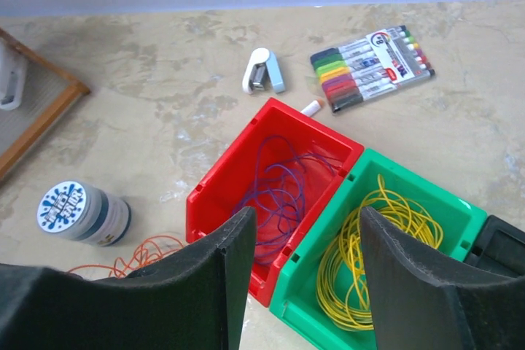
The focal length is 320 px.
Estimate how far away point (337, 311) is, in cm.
29.3
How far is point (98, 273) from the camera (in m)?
0.383
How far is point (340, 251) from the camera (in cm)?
32.8
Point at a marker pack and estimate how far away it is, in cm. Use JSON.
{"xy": [376, 65], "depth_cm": 41.9}
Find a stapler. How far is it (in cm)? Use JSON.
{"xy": [262, 67], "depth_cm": 43.5}
